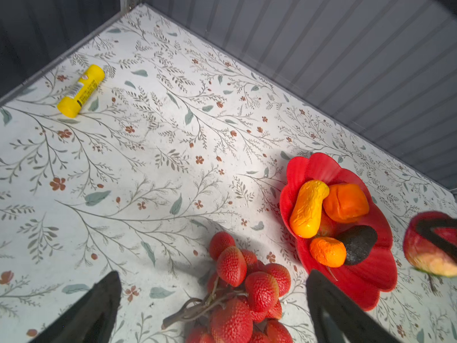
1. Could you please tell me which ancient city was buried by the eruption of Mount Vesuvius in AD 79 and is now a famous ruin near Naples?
Pompeii
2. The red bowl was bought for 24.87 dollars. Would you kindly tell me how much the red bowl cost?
The red bowl cost 24.87 dollars.
3. Sideways move to line up with the red fruit seen at 428,249, please. Give it in mm. Roughly is fine.
Looks like 260 millimetres right.
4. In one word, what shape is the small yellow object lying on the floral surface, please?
Cylindrical
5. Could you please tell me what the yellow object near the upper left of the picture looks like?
A glue stick
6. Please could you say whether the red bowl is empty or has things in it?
It has things in it
